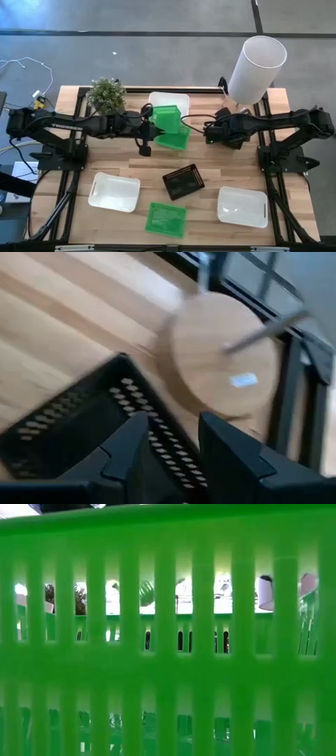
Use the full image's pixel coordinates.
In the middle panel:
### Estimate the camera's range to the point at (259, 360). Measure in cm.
I'd say 32.6 centimetres.

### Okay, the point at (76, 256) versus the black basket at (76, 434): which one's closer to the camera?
I'd say the black basket at (76, 434).

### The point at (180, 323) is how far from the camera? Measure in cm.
The depth is 28.7 centimetres.

